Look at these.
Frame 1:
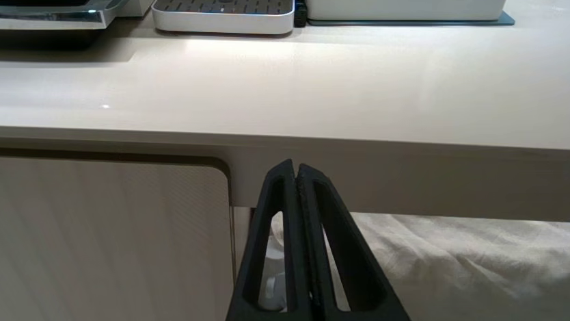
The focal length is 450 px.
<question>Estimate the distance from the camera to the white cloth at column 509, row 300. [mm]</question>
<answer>738 mm</answer>
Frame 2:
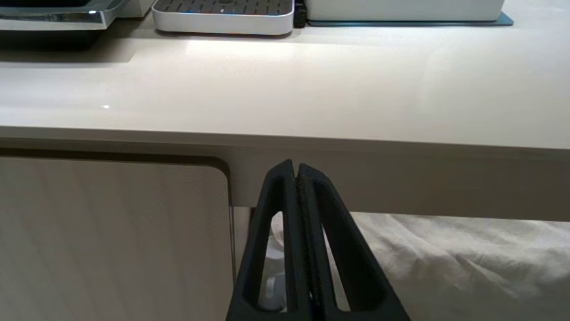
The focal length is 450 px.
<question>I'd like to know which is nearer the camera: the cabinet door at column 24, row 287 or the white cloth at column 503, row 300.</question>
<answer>the cabinet door</answer>
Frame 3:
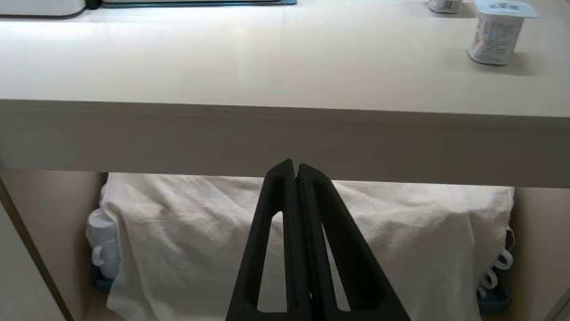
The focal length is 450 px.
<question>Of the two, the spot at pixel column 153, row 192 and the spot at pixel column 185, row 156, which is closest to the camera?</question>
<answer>the spot at pixel column 185, row 156</answer>
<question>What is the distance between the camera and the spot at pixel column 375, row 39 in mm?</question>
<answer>607 mm</answer>
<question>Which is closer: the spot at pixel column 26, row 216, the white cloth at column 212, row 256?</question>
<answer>the spot at pixel column 26, row 216</answer>
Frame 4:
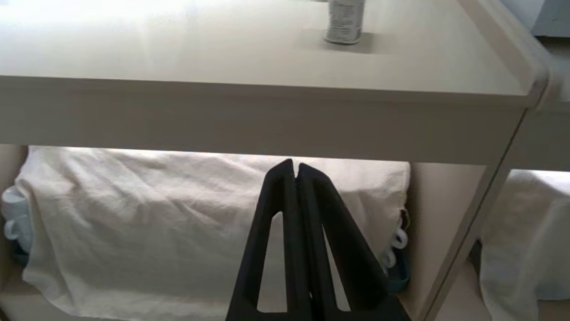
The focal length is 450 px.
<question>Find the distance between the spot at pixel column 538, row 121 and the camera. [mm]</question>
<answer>523 mm</answer>
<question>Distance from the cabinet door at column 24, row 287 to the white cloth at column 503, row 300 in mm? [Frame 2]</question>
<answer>744 mm</answer>
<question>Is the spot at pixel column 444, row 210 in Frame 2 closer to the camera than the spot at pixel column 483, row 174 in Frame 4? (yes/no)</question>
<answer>yes</answer>
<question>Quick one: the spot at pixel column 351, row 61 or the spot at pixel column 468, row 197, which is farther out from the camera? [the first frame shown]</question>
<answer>the spot at pixel column 351, row 61</answer>
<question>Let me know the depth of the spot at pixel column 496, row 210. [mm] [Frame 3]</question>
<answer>772 mm</answer>
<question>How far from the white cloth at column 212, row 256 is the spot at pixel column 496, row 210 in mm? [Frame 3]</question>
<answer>497 mm</answer>
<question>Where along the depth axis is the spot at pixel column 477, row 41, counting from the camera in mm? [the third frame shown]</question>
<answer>561 mm</answer>
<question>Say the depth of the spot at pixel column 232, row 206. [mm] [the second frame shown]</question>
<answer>497 mm</answer>
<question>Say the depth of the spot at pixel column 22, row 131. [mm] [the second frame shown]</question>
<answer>425 mm</answer>
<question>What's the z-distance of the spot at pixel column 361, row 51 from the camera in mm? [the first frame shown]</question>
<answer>573 mm</answer>
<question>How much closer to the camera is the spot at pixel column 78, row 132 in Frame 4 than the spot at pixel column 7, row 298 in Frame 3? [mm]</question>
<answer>143 mm</answer>
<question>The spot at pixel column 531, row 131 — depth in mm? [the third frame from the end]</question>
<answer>450 mm</answer>
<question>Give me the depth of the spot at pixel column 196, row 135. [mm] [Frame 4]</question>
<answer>541 mm</answer>
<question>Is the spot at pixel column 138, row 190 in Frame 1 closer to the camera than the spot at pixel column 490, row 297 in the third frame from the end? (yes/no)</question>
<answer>yes</answer>
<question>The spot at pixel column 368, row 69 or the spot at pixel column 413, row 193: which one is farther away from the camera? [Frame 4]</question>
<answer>the spot at pixel column 413, row 193</answer>
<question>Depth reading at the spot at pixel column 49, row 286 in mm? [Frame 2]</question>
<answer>581 mm</answer>
